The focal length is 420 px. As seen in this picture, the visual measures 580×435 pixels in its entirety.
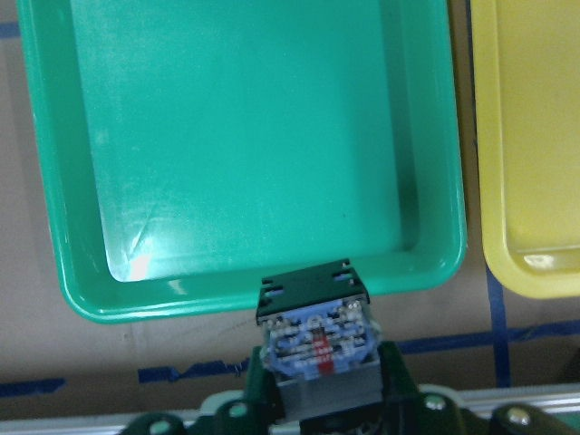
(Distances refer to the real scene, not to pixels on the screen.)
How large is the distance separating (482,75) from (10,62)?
294mm

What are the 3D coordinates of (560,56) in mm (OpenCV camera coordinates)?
(172, -103, 268)

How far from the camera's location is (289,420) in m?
0.107

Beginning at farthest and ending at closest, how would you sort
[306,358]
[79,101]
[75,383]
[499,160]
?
1. [75,383]
2. [79,101]
3. [499,160]
4. [306,358]

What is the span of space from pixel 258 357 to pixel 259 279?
0.130m

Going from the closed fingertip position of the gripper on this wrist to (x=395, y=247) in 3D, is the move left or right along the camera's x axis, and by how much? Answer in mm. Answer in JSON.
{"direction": "right", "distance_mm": 57}

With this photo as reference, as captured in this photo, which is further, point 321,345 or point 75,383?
point 75,383

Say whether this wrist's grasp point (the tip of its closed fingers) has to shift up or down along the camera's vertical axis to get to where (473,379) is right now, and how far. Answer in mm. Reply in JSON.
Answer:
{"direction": "down", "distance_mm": 54}

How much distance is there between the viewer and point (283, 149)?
273 millimetres

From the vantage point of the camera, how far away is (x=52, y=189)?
0.256 metres

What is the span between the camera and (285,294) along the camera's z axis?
0.145m

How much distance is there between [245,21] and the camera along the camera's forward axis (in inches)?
10.54

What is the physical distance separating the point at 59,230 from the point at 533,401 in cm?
29.1

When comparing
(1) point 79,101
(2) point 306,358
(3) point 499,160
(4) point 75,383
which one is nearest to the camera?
(2) point 306,358

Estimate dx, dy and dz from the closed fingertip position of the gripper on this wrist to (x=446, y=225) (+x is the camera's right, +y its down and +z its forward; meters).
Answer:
(0.083, -0.053, 0.098)

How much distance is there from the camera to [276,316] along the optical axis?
0.134 m

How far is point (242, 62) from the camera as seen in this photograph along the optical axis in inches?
10.63

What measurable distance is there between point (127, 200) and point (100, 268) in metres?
0.048

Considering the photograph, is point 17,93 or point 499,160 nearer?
point 499,160

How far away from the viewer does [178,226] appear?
0.916 ft

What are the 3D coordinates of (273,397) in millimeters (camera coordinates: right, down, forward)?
(-6, 53, 125)

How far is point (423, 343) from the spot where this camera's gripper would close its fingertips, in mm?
152

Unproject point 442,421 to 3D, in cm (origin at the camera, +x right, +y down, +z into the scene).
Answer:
(3.7, 5.0, 10.3)

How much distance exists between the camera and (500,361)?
0.945ft

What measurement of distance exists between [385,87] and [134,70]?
0.161m

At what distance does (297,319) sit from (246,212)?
0.152 m

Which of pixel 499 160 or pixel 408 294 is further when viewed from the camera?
pixel 408 294
